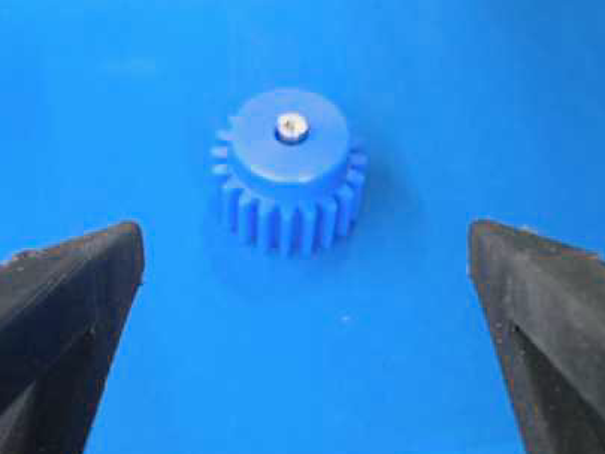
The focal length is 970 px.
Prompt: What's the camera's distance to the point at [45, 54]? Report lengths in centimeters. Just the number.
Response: 46.1

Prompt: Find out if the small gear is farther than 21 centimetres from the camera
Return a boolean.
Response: True

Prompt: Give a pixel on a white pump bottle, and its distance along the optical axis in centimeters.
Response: Not visible

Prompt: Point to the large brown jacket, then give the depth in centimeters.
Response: Not in this picture

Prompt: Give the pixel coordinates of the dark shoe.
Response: Not visible

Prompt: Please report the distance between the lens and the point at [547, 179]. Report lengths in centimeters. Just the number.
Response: 43.5

